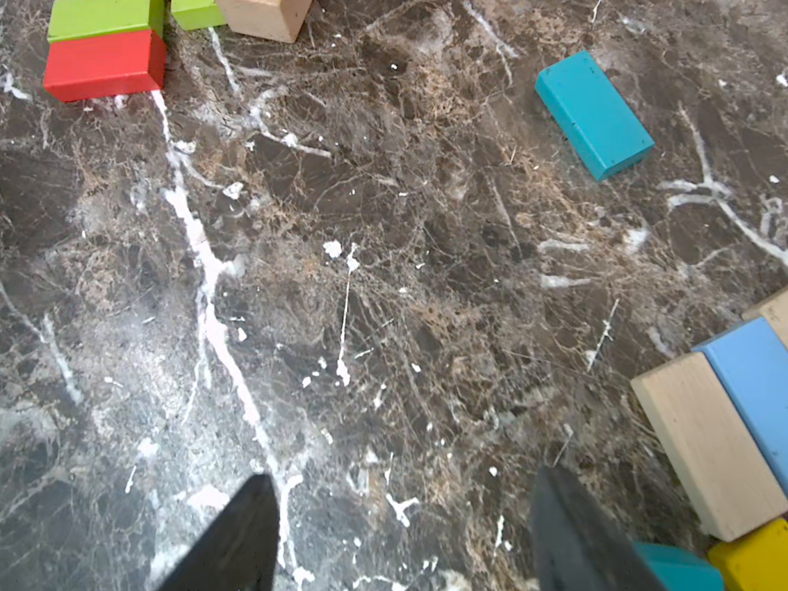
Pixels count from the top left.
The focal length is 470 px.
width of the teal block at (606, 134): 3 cm
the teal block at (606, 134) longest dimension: 6 cm
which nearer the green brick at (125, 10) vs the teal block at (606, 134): the teal block
